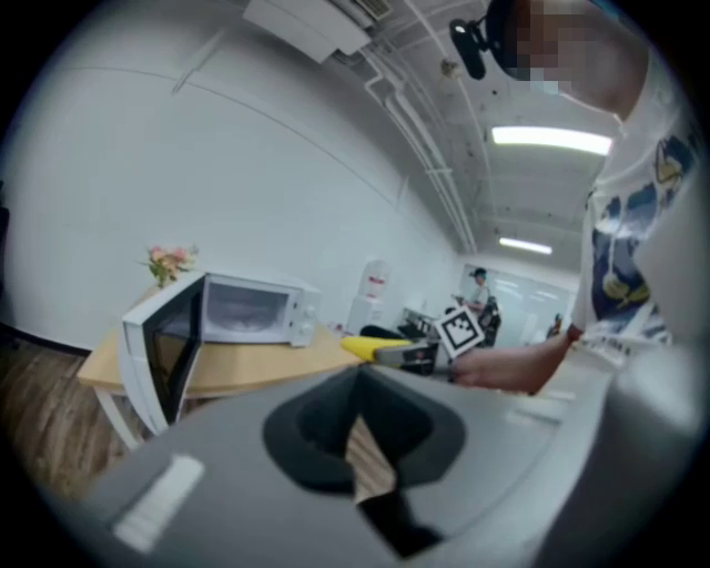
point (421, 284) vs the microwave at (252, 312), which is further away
point (421, 284)
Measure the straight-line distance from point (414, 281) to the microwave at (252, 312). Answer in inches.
roughly 110.6 inches
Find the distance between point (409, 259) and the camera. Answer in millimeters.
roughly 2747 millimeters
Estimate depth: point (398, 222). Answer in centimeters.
roughly 232.5 centimeters
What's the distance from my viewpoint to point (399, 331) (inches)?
roughly 101.8 inches
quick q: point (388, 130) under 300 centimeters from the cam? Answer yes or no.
yes
